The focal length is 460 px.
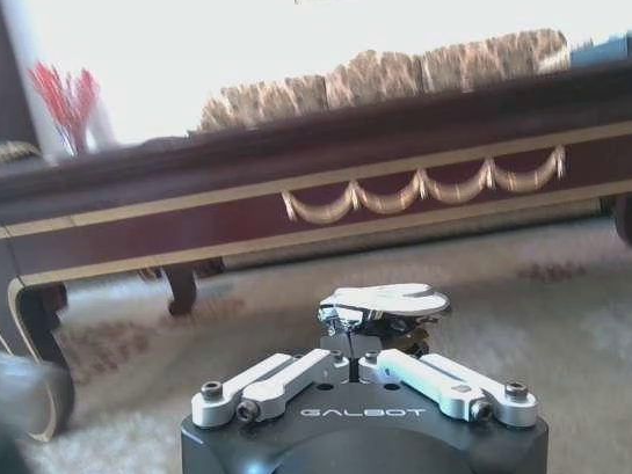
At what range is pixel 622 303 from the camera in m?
1.006

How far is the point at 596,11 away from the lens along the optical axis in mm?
2506

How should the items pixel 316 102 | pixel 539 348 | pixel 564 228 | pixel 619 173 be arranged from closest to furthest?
pixel 619 173 < pixel 539 348 < pixel 564 228 < pixel 316 102

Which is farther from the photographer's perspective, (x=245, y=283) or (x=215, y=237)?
(x=245, y=283)

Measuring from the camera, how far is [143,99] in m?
2.822

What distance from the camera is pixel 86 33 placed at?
9.127 ft

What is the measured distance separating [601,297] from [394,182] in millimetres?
693

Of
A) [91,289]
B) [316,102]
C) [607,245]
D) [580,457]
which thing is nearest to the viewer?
[580,457]

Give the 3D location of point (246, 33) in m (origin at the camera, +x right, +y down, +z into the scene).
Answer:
(-0.414, -1.218, 2.707)

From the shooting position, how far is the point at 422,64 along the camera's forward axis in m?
2.406

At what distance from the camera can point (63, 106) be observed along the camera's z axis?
2.677 metres

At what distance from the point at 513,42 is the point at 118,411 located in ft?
7.890

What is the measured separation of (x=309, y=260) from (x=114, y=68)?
1837 millimetres

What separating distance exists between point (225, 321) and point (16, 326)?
2.075 ft

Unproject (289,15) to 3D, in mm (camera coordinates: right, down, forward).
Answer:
(-157, -1306, 2669)

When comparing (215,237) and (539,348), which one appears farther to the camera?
(539,348)

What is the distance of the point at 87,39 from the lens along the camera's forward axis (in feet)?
9.152

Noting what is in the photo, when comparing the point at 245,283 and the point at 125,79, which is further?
the point at 125,79

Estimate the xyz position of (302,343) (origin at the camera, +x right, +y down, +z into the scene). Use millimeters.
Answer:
(-34, 264, 1125)

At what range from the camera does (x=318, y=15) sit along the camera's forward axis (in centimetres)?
265.6

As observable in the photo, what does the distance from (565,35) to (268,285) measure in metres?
2.241

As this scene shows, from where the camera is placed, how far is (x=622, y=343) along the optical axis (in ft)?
2.732

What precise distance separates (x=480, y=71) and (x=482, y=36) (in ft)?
1.402
